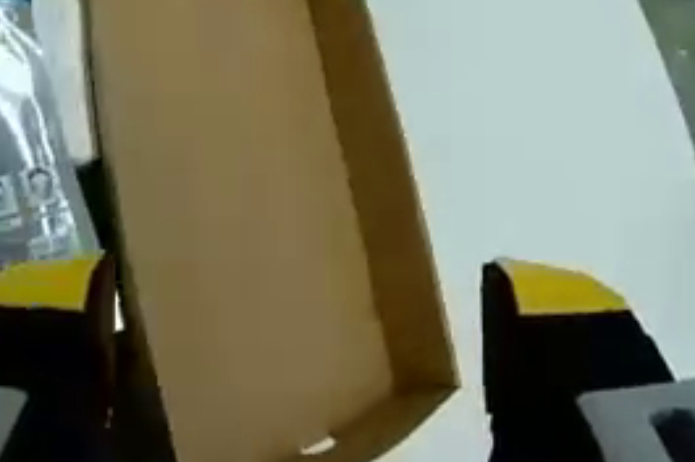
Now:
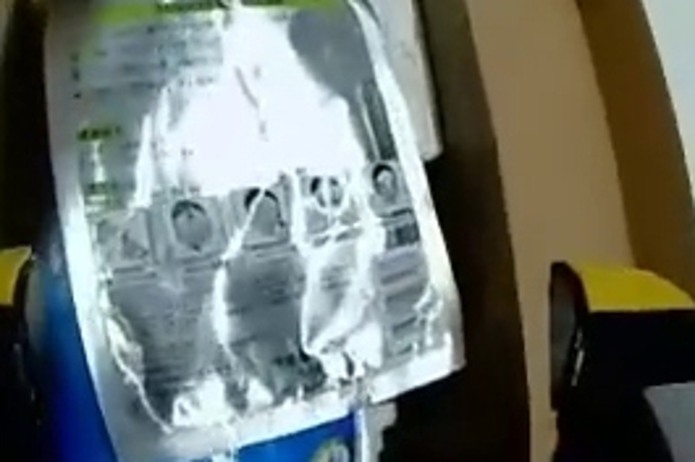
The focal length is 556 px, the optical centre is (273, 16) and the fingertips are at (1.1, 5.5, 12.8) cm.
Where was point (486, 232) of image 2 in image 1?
[116, 222]
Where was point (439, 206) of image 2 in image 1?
[88, 200]
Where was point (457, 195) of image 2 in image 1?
[104, 191]
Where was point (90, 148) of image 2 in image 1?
out of view
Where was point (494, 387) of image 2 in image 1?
[138, 349]
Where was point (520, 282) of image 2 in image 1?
[134, 264]
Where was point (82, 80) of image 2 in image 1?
out of view
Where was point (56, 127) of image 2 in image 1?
out of view
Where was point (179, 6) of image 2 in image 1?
out of view
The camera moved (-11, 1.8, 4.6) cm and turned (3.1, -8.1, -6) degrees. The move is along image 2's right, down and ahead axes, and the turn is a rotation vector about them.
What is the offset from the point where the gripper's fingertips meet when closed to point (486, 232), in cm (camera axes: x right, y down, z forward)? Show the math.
Match in image 1: (116, 222)
Lens distortion: too large to triangulate
Depth ≈ 15.8 cm
Right of the camera ≈ 6.8 cm
Down from the camera ≈ 6.9 cm
Offset = (right, down, depth) - fingertips = (6.8, 6.9, 15.8) - (1.1, 5.5, 12.8) = (5.7, 1.4, 3.0) cm
Between the fingers? no
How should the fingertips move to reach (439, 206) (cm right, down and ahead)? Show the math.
Match in image 1: (88, 200)
Lens distortion: too large to triangulate
Depth ≈ 17.9 cm
Right of the camera ≈ 5.7 cm
Down from the camera ≈ 6.6 cm
Offset = (right, down, depth) - fingertips = (5.7, 6.6, 17.9) - (1.1, 5.5, 12.8) = (4.6, 1.1, 5.1) cm
Between the fingers? no
